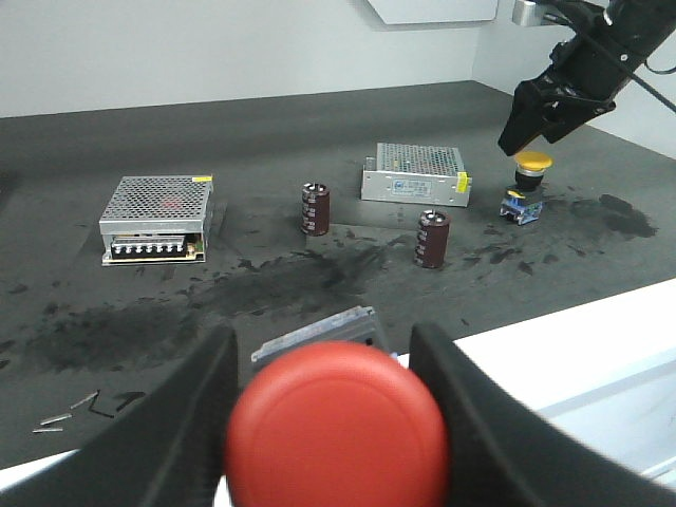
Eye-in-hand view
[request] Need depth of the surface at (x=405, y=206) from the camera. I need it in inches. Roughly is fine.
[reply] It's roughly 25 in from the lens.
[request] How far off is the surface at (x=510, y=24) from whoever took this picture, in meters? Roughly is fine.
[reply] Looks like 1.06 m.
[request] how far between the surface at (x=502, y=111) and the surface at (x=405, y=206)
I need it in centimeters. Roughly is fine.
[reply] Approximately 46 cm.
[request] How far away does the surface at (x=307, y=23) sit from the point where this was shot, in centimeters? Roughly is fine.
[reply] It's about 98 cm away.
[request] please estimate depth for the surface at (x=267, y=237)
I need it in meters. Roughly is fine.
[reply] Its depth is about 0.56 m.
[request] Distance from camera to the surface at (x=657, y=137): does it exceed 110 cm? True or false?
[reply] False
